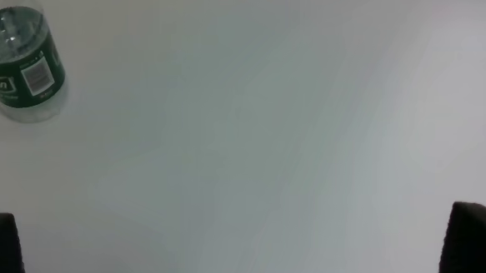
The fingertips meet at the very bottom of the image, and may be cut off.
The along-axis distance from the fingertips to the bottle at (x=16, y=53) works out to 10.4 in.
The sideways correction needed to align the end effector with the bottle at (x=16, y=53) is 6.0 in left.
